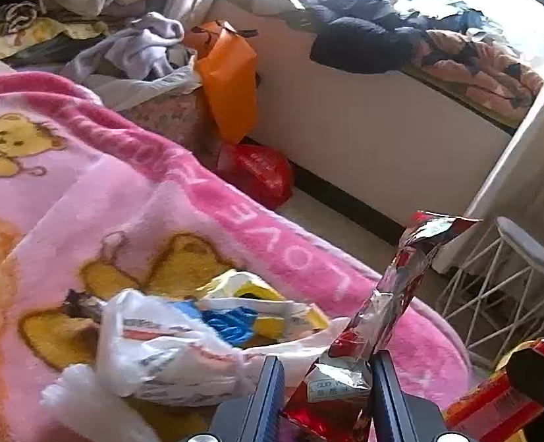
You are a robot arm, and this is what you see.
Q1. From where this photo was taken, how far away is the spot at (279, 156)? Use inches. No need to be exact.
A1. 65 inches

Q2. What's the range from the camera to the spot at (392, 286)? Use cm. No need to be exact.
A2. 12 centimetres

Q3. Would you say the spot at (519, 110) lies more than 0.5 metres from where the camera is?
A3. yes

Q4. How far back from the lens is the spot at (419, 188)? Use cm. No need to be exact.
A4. 151 centimetres

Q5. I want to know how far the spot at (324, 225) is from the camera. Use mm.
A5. 1583 millimetres

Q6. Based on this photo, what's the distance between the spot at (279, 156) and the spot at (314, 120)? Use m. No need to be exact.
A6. 0.21 metres

